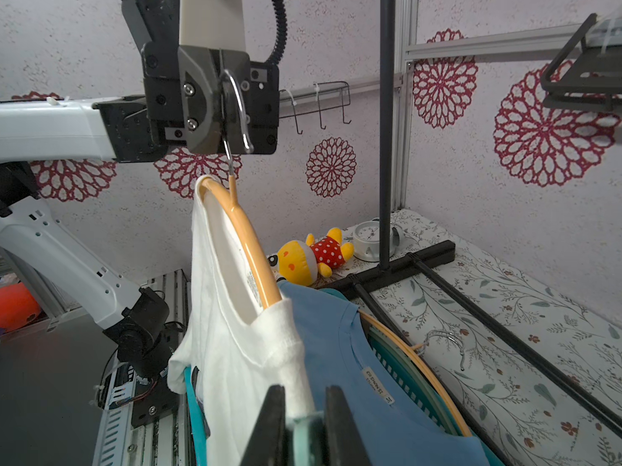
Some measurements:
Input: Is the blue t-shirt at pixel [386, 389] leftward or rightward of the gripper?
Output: Right
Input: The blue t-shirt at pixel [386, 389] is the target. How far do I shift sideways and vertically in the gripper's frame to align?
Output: Right by 91 mm / down by 197 mm
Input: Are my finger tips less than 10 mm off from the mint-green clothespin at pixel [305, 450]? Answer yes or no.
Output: No
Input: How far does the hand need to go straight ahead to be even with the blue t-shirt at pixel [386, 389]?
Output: 158 mm
